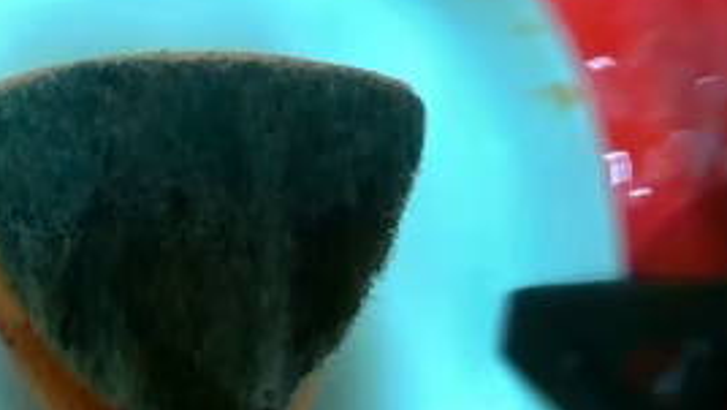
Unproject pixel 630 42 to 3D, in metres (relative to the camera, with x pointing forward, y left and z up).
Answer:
(0.210, -0.059, 0.037)

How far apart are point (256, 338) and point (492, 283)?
10.4cm

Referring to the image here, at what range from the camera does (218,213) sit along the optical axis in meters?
0.09

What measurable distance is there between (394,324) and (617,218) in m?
0.07

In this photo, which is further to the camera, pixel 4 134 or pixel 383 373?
pixel 383 373

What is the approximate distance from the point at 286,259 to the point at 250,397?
15 millimetres

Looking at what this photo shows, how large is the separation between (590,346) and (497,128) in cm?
4.6

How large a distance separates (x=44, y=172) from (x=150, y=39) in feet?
0.16

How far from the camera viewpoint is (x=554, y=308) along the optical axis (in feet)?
0.57

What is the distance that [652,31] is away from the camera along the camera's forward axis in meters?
0.21

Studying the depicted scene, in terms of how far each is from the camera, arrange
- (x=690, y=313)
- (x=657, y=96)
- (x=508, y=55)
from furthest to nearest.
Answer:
1. (x=657, y=96)
2. (x=508, y=55)
3. (x=690, y=313)

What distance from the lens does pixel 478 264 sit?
0.18 m

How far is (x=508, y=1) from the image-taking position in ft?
0.60

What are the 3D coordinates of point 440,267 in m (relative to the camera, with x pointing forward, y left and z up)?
(0.178, -0.014, -0.012)

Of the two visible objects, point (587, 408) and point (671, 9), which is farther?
point (671, 9)

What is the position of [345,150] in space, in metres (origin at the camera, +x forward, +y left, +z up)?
(0.101, 0.002, 0.006)

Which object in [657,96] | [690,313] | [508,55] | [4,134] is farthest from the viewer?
[657,96]

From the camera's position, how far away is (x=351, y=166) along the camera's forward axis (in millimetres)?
101

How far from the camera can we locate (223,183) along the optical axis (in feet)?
0.31

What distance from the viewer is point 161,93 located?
0.10 meters

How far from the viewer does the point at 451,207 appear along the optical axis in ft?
0.58

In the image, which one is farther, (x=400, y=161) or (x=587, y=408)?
(x=587, y=408)

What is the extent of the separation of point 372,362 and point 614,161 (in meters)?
0.08
